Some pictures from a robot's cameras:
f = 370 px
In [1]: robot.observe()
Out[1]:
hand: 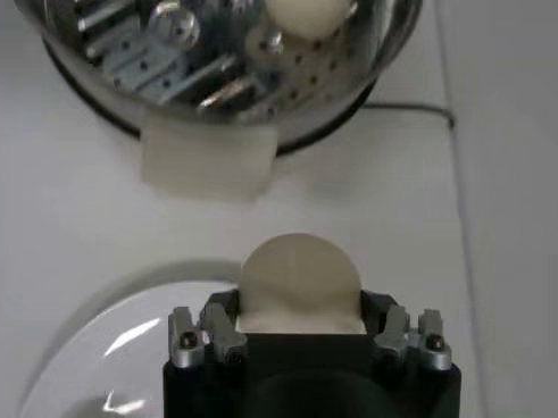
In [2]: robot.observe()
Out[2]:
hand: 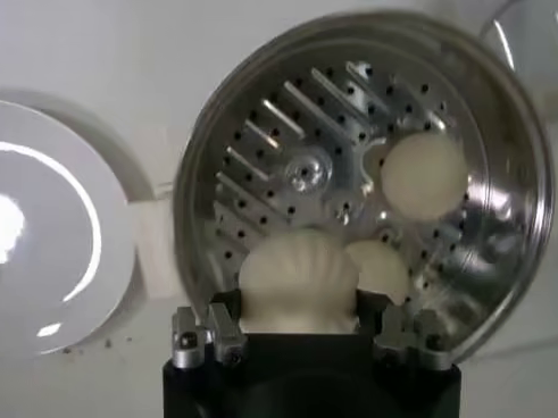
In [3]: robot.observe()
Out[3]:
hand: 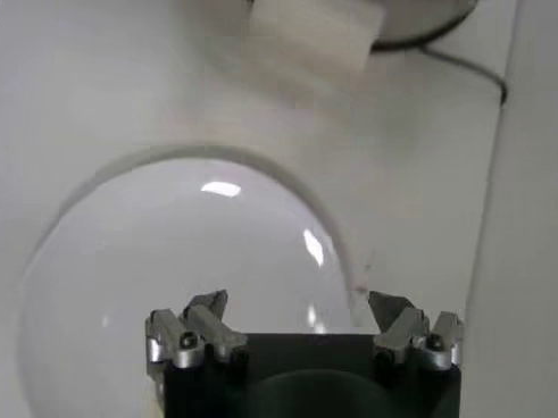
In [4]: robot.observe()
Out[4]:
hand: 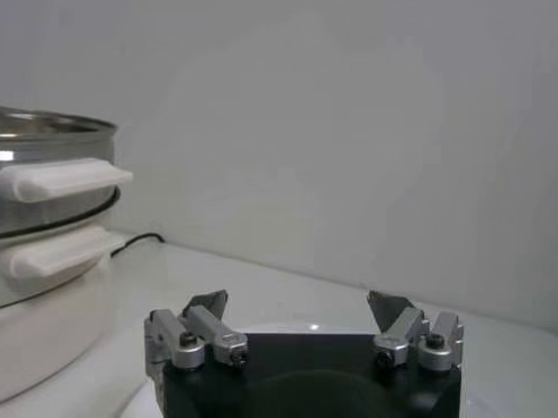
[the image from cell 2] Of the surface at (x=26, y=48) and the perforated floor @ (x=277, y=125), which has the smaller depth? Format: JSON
{"result": "perforated floor @ (x=277, y=125)"}
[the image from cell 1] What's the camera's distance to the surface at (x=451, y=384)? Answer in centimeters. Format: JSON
{"result_cm": 13.9}
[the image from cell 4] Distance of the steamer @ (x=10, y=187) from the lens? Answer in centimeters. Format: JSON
{"result_cm": 25.1}
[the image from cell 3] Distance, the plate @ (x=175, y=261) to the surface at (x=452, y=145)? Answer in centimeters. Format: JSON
{"result_cm": 36.3}
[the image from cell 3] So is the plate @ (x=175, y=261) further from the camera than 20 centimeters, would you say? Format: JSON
{"result": true}
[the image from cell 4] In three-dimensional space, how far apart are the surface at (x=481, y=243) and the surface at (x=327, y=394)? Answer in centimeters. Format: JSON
{"result_cm": 47.9}
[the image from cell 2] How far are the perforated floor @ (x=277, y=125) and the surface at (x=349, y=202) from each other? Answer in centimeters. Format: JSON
{"result_cm": 9.8}
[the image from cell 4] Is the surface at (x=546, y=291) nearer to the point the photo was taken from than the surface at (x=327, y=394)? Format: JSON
{"result": false}
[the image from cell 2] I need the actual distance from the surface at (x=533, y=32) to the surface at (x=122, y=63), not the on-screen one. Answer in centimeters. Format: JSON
{"result_cm": 50.9}
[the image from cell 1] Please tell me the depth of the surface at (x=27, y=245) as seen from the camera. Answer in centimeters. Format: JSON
{"result_cm": 41.8}
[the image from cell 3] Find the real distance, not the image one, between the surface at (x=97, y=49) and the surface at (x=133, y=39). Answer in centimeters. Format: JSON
{"result_cm": 3.7}
